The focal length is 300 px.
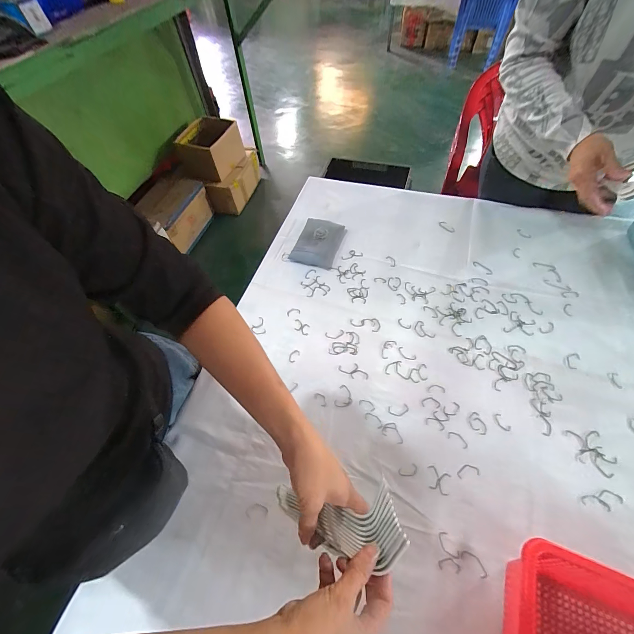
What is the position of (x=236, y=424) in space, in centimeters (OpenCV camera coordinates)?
(-16.6, 22.2, 61.6)

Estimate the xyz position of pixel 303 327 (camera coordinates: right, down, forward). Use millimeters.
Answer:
(-34, 24, 727)

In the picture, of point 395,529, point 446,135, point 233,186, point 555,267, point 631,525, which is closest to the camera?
point 395,529

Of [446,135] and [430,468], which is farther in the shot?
[446,135]

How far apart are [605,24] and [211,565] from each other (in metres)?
1.093

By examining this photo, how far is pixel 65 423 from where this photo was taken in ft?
1.115

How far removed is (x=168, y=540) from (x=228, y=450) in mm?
159

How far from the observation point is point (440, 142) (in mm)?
2050

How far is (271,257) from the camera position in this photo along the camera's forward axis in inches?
33.79

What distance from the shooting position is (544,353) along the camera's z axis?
25.46 inches

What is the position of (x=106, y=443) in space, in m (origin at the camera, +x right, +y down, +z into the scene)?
(-0.259, 0.155, 0.368)

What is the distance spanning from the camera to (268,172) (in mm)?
2108

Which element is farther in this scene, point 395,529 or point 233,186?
point 233,186

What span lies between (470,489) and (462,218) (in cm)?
70.3

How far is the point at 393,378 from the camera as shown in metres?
0.640

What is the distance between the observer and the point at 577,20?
1.681 feet

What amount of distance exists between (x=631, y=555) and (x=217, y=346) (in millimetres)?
700

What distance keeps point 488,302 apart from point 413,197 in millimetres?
445

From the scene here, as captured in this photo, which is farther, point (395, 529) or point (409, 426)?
point (409, 426)

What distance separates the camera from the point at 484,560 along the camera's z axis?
0.468 meters

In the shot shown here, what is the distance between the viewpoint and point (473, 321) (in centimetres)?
70.2

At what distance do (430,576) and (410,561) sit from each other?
0.109ft

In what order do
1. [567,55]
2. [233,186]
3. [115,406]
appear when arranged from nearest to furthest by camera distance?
[115,406] → [567,55] → [233,186]
